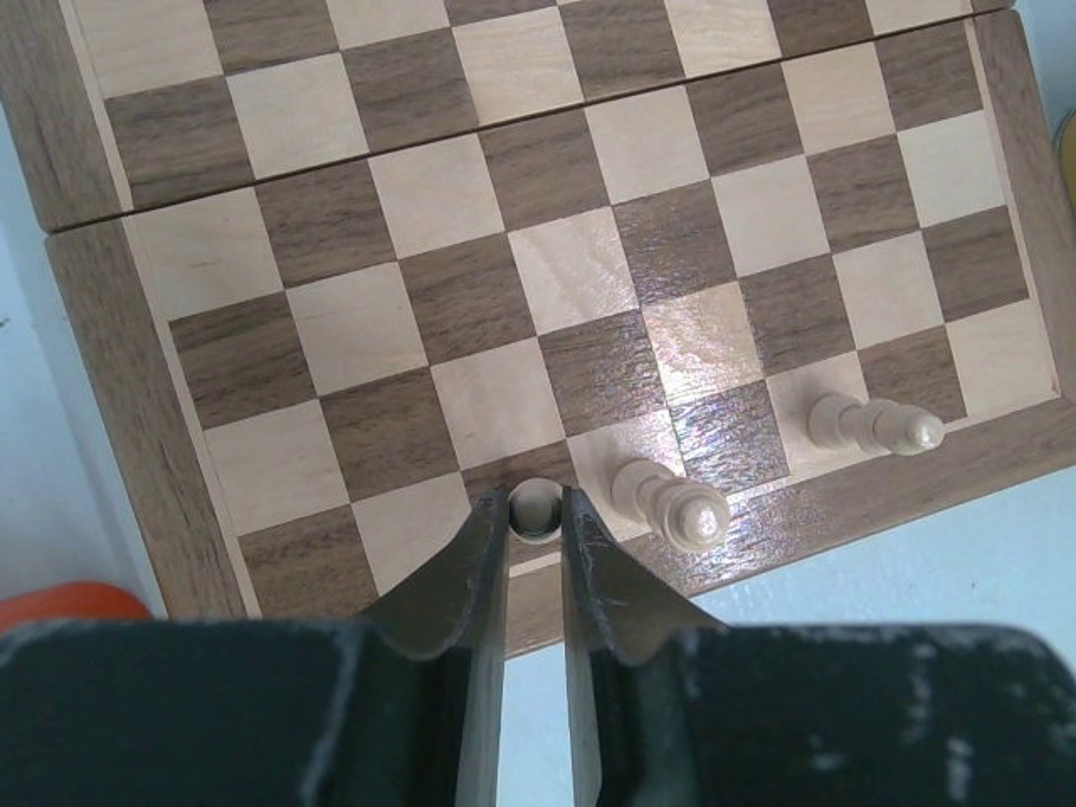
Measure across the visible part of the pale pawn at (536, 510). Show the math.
Actual size ≈ 1.5 cm
Edges: (536, 478), (536, 543)
Size in pixels = 543 − 478 = 65 px
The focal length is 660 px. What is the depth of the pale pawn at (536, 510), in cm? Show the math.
Depth = focal length × actual size ÷ size in pixels = 660 × 1.5 ÷ 65 = 15.2 cm
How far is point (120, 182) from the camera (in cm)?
16.7
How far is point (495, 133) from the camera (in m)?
0.179
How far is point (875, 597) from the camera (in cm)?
22.5
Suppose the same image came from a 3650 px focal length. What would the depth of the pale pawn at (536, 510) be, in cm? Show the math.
Depth = focal length × actual size ÷ size in pixels = 3650 × 1.5 ÷ 65 = 84.2 cm
